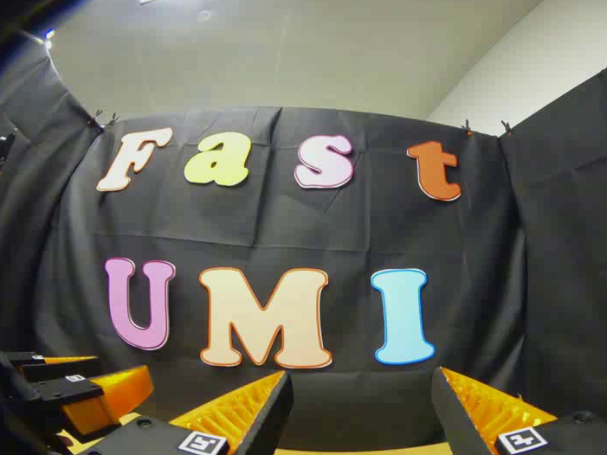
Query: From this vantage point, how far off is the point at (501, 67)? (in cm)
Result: 119.2 centimetres.
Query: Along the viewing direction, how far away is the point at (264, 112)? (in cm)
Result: 98.9 centimetres.
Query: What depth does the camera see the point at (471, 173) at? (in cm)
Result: 91.8 centimetres.
